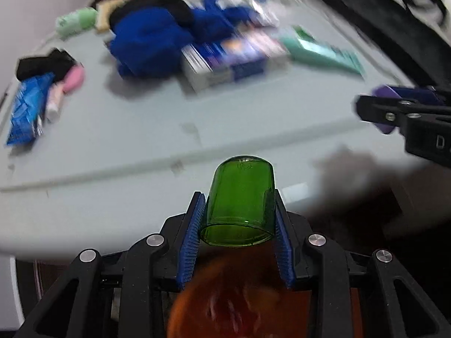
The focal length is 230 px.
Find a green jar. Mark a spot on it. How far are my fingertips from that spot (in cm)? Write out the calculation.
Where the fingertips would meet: pixel (236, 202), depth ≈ 13.1 cm
Green jar: pixel (240, 204), depth ≈ 9.7 cm
Ahead = object depth - fingertip depth = 9.7 - 13.1 = -3.4 cm
Right of the fingertips ≈ 0.2 cm
Down from the fingertips ≈ -0.8 cm
Total distance = sqrt(ahead^2 + right^2 + down^2) = sqrt((-3.4)^2 + 0.2^2 + (-0.8)^2) = 3.5 cm
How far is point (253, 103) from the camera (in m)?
0.23
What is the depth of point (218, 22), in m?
0.23
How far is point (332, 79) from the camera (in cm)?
26.2
